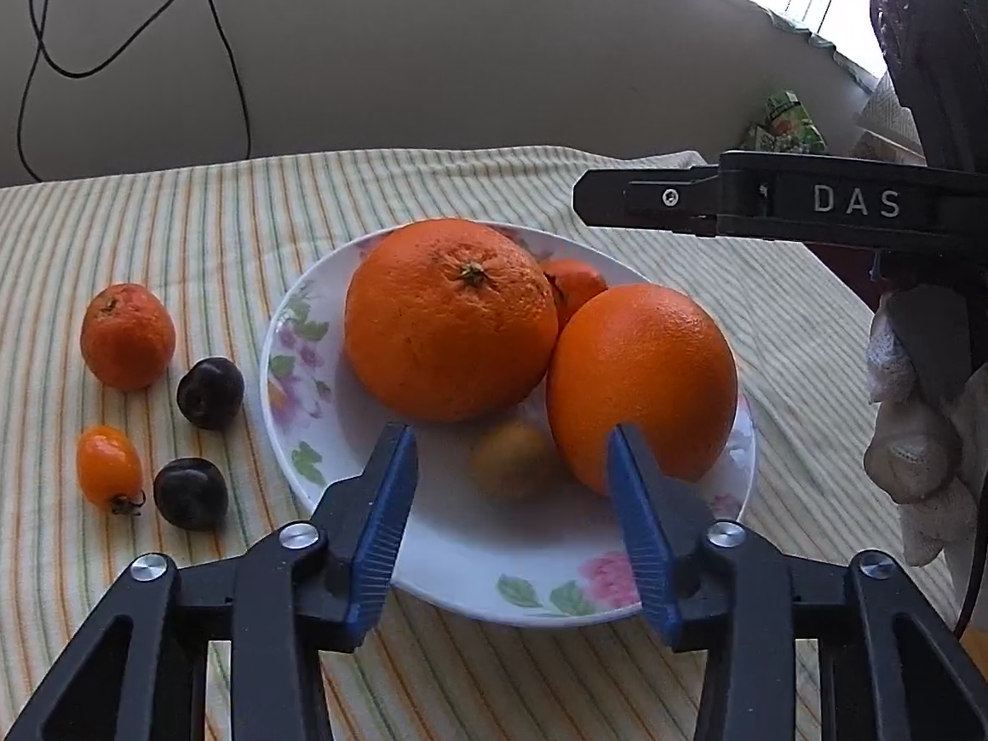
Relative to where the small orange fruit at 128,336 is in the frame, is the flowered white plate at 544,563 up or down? Down
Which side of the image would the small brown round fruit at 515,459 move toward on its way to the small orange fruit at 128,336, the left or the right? Left
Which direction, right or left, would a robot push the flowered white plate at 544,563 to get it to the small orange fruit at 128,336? Left
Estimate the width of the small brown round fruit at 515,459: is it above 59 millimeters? No
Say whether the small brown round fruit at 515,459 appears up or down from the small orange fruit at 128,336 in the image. Down
